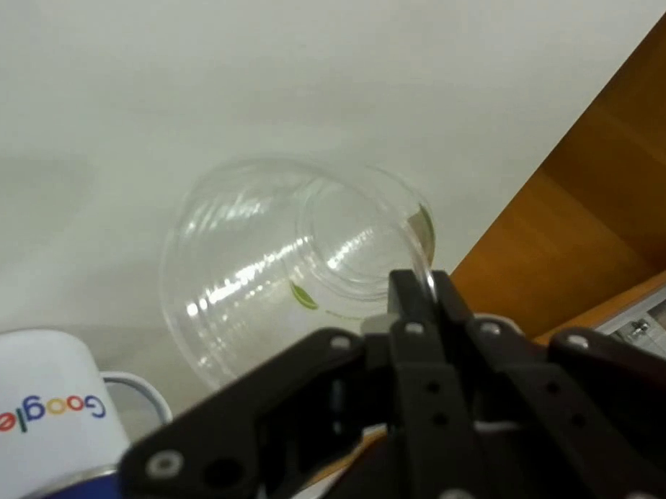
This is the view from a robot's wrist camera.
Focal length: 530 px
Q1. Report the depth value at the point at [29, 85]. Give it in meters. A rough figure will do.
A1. From where the picture was taken, the point at [29, 85] is about 0.18 m away.

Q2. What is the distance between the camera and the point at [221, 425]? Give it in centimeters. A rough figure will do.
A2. Looking through the camera, the point at [221, 425] is about 9 cm away.

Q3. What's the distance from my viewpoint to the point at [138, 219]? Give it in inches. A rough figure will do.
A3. The point at [138, 219] appears at a camera distance of 10 in.

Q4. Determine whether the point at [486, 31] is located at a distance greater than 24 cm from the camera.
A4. Yes.

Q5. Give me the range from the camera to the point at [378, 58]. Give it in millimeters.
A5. Looking through the camera, the point at [378, 58] is about 268 mm away.

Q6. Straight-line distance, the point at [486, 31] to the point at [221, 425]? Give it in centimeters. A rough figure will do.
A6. A straight line from the point at [486, 31] to the point at [221, 425] would be 28 cm long.

